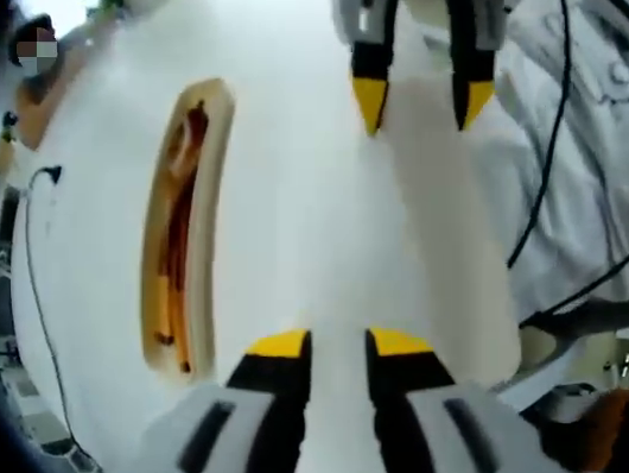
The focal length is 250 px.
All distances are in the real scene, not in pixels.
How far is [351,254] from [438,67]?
188 millimetres

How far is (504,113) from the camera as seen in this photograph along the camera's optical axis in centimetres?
13.8

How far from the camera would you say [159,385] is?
155 millimetres

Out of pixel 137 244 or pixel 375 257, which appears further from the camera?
pixel 137 244

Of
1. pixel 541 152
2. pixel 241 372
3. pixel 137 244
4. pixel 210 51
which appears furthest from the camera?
pixel 210 51

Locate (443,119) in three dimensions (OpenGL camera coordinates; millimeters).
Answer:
(97, 89, -156)

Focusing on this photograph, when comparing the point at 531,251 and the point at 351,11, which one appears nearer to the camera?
the point at 351,11

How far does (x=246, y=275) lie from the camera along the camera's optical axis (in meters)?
0.159

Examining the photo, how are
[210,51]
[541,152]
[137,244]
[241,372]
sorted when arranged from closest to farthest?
[241,372] → [541,152] → [137,244] → [210,51]

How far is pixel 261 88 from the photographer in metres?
0.189

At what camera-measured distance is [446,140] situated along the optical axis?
15.2 centimetres

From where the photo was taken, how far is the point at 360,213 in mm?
154

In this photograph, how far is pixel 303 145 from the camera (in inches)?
6.68

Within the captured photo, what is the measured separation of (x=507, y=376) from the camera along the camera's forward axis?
4.48 inches

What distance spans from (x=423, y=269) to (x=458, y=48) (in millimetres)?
141

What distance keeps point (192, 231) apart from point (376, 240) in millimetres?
118

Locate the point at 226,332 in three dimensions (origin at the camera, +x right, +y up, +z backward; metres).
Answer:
(-0.061, -0.065, -0.154)

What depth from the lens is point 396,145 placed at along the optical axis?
158 mm

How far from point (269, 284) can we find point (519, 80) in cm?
25.3

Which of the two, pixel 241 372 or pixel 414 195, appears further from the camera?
pixel 414 195

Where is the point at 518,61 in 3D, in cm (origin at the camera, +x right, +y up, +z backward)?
(17.4, 15.2, -11.8)

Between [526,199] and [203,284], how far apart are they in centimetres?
24.4

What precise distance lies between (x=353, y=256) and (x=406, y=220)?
0.040m
